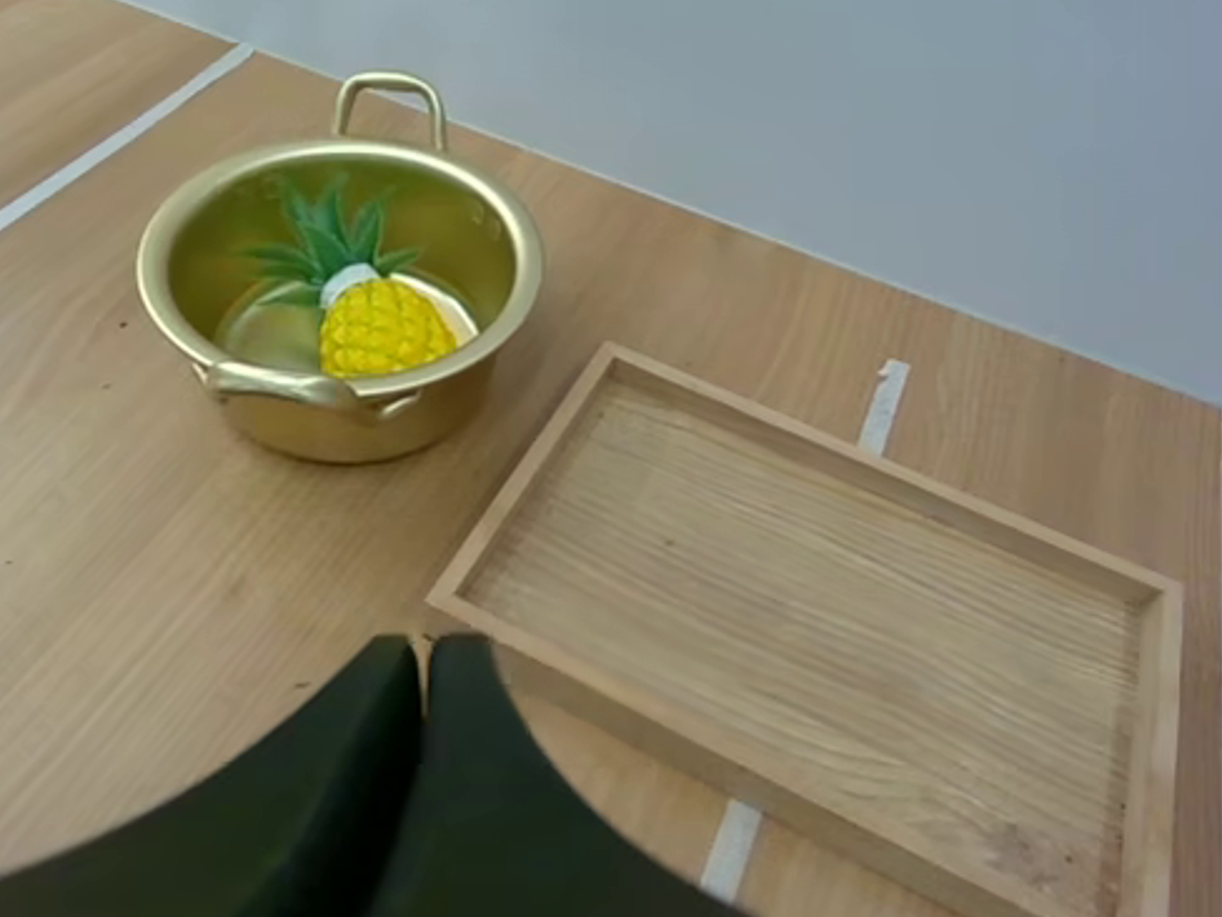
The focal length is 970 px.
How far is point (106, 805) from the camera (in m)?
0.318
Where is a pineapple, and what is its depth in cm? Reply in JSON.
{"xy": [386, 326], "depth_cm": 39.5}
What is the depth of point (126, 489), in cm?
40.0
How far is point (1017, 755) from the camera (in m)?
0.350
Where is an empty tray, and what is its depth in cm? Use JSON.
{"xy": [807, 557], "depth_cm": 39.9}
